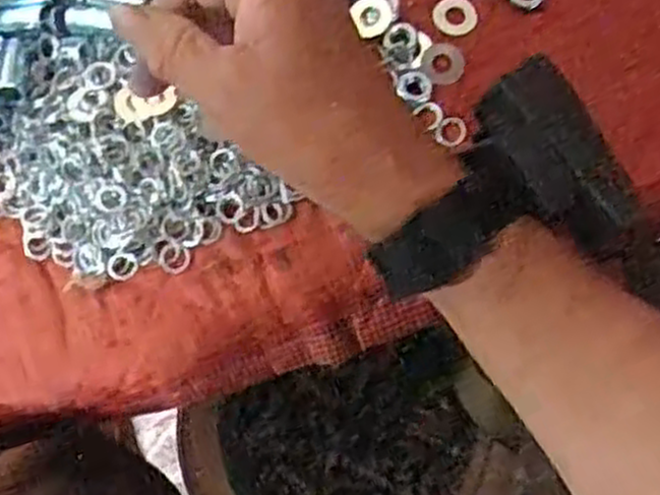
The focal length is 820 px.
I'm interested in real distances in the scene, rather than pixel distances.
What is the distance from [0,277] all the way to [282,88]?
0.20 m

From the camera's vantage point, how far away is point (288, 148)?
11.01 inches

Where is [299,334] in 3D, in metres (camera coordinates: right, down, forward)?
(-0.015, 0.042, 0.396)

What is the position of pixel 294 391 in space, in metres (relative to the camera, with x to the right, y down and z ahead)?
(-0.032, 0.129, 0.730)

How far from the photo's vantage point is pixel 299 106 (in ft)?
0.90

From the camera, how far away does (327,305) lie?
39.0cm

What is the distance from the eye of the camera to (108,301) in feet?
1.27

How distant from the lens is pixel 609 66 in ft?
1.38

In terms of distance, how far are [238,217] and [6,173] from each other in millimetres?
118

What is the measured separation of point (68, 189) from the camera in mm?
390

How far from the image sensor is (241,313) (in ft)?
1.27

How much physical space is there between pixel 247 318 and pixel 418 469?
1.246ft

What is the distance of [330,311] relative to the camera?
0.39m

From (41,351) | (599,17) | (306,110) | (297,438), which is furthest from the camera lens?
(297,438)

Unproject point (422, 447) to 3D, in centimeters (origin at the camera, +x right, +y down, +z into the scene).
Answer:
(8.1, 17.7, 72.0)

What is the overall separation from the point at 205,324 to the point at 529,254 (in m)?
0.17

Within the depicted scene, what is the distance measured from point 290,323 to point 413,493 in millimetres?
372

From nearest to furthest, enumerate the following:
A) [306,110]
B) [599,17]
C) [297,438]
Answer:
[306,110] → [599,17] → [297,438]

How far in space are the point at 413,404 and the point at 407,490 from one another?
0.247ft

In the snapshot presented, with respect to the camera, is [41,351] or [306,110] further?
[41,351]

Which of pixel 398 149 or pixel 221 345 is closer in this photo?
pixel 398 149

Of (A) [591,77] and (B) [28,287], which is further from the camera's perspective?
(A) [591,77]

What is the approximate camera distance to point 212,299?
38.6 cm
